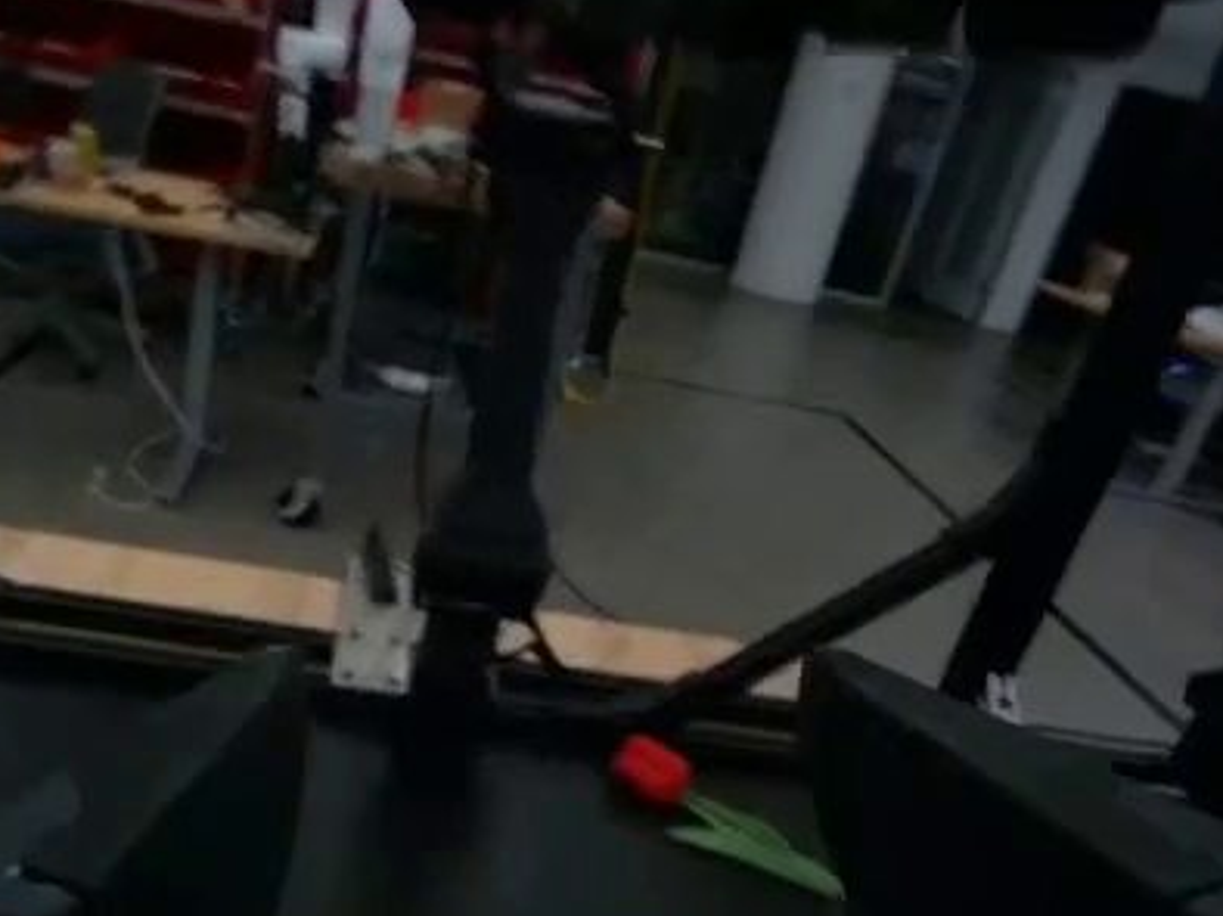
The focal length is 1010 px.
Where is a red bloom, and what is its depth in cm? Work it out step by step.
Position in the image: (647, 765)
Endpoints: (618, 754), (688, 789)
Size in pixels = sqrt((688 - 618)^2 + (789 - 754)^2) = 78 px
Physical size: about 4.9 cm
Depth = focal length * physical size / size in pixels = 1010 * 4.9 / 78 = 63.4 cm
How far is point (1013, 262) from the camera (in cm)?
597.5
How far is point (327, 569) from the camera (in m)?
2.628
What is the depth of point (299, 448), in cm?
328.6
